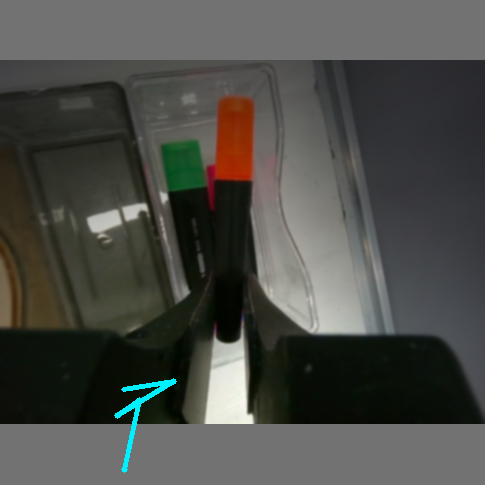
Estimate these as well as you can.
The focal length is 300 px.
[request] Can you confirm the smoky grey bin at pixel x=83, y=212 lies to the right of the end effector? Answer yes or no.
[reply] no
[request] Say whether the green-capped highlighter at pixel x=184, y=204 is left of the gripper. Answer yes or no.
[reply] yes
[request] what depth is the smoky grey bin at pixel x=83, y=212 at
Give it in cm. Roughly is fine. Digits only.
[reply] 21
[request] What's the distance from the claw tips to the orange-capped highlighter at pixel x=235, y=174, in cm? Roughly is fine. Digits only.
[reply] 6
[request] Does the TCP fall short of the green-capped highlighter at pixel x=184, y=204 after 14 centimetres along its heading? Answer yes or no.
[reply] no
